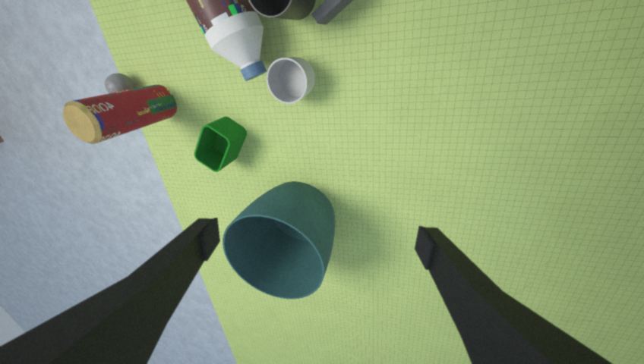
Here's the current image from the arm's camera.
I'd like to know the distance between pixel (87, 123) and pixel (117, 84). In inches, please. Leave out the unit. 4.7
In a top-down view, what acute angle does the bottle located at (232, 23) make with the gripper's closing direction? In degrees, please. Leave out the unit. 63
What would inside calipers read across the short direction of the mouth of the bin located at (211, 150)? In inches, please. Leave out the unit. 1.6
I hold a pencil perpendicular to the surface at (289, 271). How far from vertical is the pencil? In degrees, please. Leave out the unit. 86
